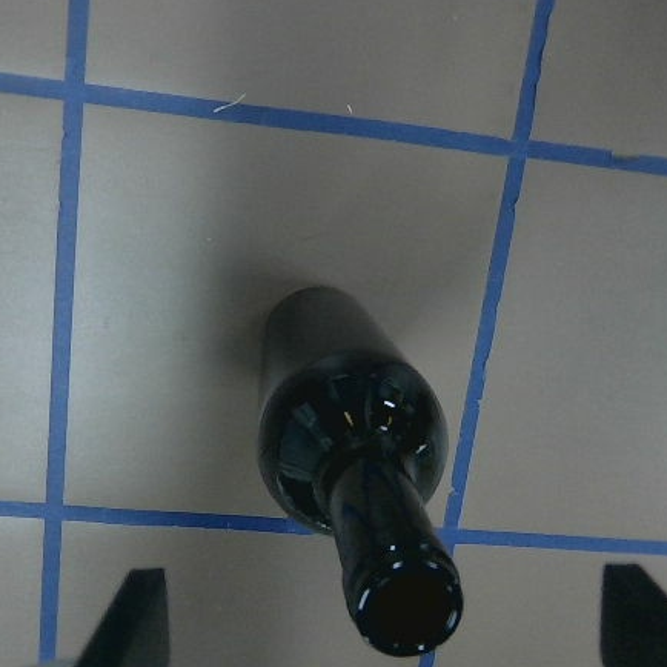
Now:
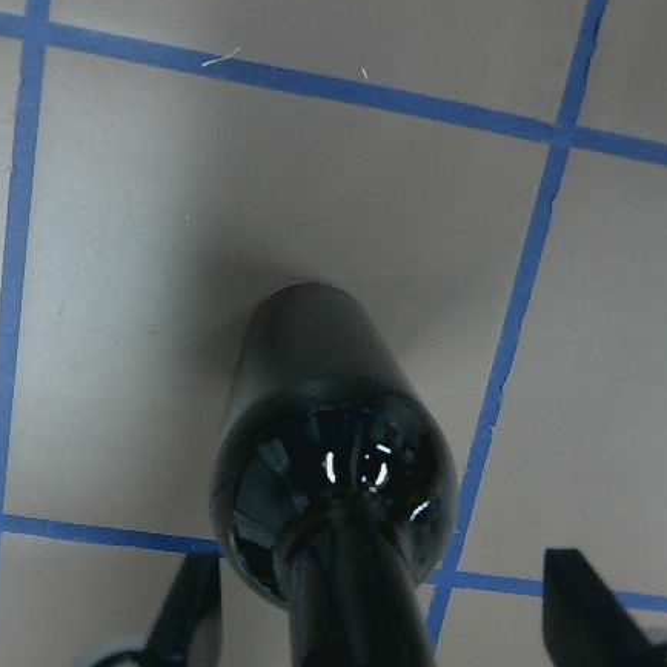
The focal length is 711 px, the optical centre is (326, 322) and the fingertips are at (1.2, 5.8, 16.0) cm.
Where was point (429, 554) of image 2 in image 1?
[431, 485]
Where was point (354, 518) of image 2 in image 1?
[370, 448]
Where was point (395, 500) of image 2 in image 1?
[402, 437]
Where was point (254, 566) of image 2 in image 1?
[298, 500]
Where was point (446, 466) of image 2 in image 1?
[438, 420]
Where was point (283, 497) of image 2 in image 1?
[315, 443]
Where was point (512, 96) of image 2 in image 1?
[474, 119]
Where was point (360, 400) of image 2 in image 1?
[368, 369]
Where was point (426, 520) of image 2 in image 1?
[425, 459]
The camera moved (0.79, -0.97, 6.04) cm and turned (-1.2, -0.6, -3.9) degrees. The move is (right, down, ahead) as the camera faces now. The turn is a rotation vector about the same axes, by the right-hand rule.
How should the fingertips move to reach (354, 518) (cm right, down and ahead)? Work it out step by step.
Same point in image 1: (370, 448)
Lens distortion: small
Without the rotation = (370, 448) rotated by (1.2, 0.6, 3.9) degrees = (369, 436)
Disparity in y = 436 - 518 = -82 px
Pixels from centre = 436 - 322 = 114 px
Depth = (focal length * move down - pixels from centre * move ahead) / disparity = (711 * (-0.97) - 114 * 6.04) / (-82) = (-689.67 - 688.56) / (-82) = -1378.23 / (-82) = 16.8 cm
Right of the camera = (x - centre x) * depth / focal length = (354 - 326) * 16.8 / 711 = 0.7 cm
Down from the camera = (y - centre y) * depth / focal length = (518 - 322) * 16.8 / 711 = 4.6 cm
From the fingertips = (right, down, depth) - fingertips = (0.7, 4.6, 16.8) - (1.2, 5.8, 16.0) = (-0.5, -1.2, 0.8) cm
If I closed now, would that point be between the fingertips? maybe
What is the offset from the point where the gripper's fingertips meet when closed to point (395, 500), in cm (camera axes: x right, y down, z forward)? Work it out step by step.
Same point in image 1: (402, 437)
Lens distortion: small
Without the rotation = (402, 437) rotated by (1.2, 0.6, 3.9) degrees = (402, 427)
Disparity in y = 427 - 500 = -73 px
Pixels from centre = 427 - 322 = 105 px
Depth = (focal length * move down - pixels from centre * move ahead) / disparity = (711 * (-0.97) - 105 * 6.04) / (-73) = (-689.67 - 634.2) / (-73) = -1323.87 / (-73) = 18.1 cm
Right of the camera = (x - centre x) * depth / focal length = (395 - 326) * 18.1 / 711 = 1.8 cm
Down from the camera = (y - centre y) * depth / focal length = (500 - 322) * 18.1 / 711 = 4.5 cm
From the fingertips = (right, down, depth) - fingertips = (1.8, 4.5, 18.1) - (1.2, 5.8, 16.0) = (0.6, -1.3, 2.1) cm
If I closed now, would that point be between the fingertips? no
